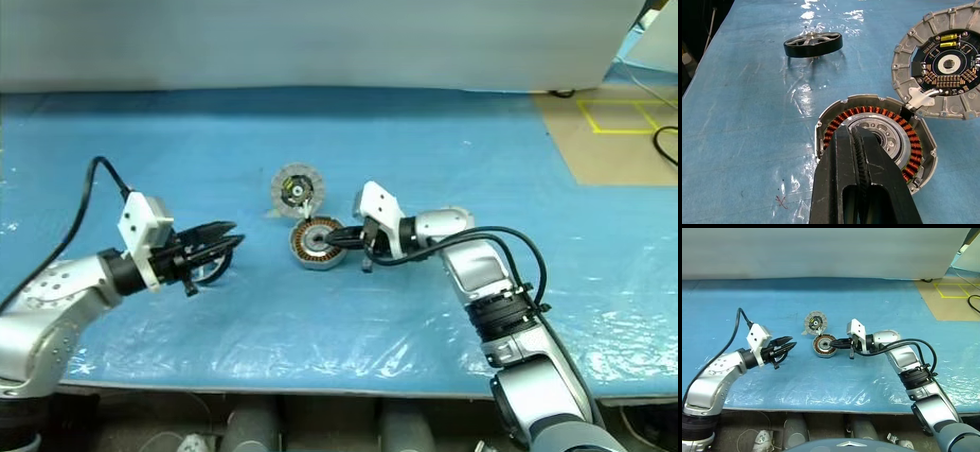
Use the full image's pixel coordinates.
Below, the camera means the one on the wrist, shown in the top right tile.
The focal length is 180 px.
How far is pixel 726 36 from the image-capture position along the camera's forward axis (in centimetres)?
32.8

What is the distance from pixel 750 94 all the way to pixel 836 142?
184 millimetres

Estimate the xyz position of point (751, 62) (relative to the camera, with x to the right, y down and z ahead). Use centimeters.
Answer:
(-11.5, -7.6, 27.2)

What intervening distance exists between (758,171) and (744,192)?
0.064ft

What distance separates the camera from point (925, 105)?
0.486ft

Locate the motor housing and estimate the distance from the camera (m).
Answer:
[829, 114], 0.160 m

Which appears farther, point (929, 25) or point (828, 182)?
point (929, 25)

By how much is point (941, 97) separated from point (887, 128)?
0.048m

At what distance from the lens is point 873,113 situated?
0.161 m

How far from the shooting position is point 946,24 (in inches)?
5.59

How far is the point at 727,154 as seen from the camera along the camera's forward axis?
0.571 feet

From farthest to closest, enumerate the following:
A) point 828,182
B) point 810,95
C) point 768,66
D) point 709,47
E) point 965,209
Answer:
point 709,47 → point 768,66 → point 810,95 → point 965,209 → point 828,182

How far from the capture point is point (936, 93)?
145 mm

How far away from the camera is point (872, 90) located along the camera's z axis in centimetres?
22.5

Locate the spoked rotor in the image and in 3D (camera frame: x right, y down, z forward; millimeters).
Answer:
[826, 45], at (-3, -83, 227)

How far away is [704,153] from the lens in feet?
0.574

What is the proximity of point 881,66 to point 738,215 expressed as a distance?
235 mm

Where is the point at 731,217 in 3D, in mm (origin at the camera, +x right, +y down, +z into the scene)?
(-74, 79, 139)

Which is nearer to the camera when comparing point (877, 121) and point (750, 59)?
point (877, 121)
